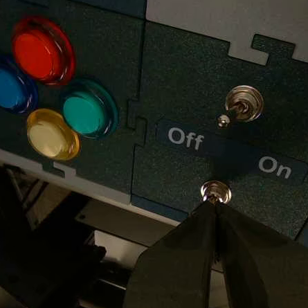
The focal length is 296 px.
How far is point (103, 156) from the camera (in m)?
0.174
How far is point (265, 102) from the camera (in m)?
0.130
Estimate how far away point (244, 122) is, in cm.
13.8
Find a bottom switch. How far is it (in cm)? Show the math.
Pixel: (215, 192)
Edges: (200, 189), (231, 193)
Span in the image = sqrt((231 - 200)^2 + (193 - 189)^2) = 31 px
Actual span ≈ 1.7 cm
Distance = focal length * actual span / span in the image = 296 * 1.7 / 31 = 16.2 cm
